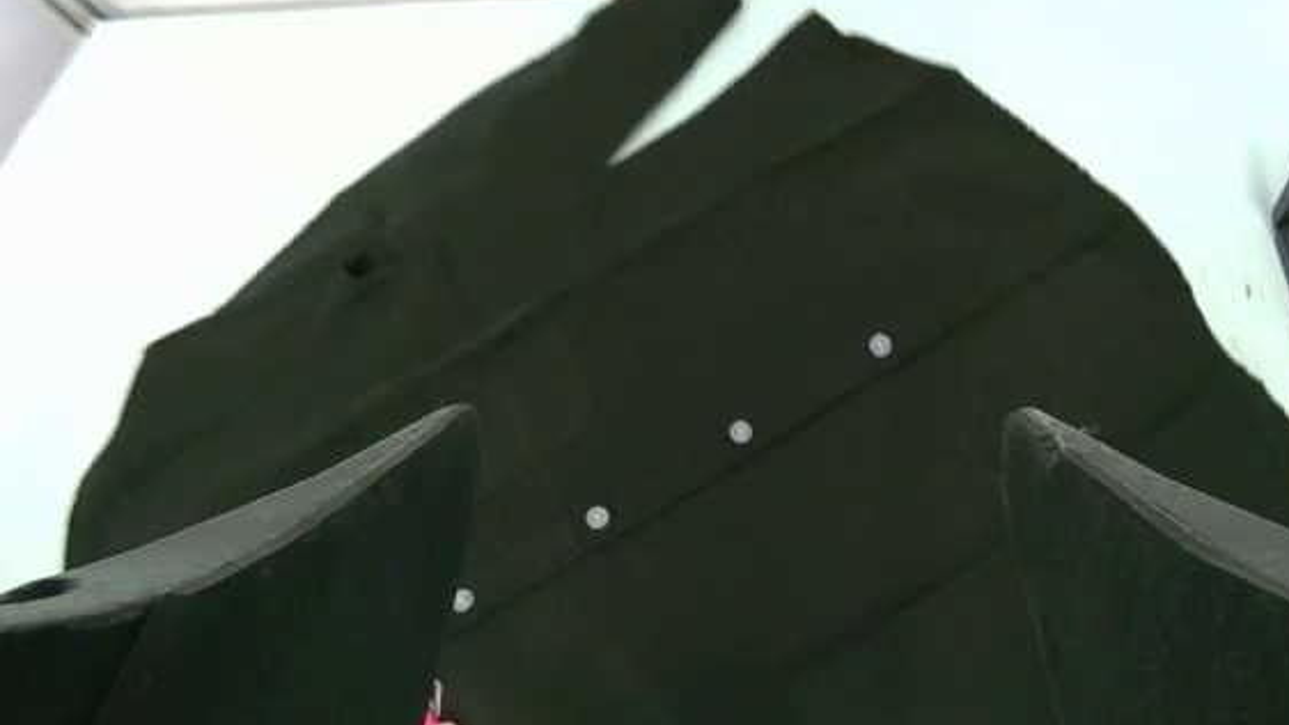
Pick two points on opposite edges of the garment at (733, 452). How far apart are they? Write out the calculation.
Actual size ≈ 45.5 cm
Opposite edges: (445, 711), (1063, 156)
Apparent size = √((1063 - 445)² + (711 - 156)²) = 831 px
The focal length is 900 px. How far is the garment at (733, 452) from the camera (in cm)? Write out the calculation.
Depth = focal length × actual size / apparent size = 900 × 45.5 / 831 = 49.3 cm
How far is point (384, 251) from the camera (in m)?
0.581
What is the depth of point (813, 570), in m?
0.442
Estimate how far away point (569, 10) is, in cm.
68.2
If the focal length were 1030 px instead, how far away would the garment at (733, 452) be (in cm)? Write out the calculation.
Depth = focal length × actual size / apparent size = 1030 × 45.5 / 831 = 56.4 cm
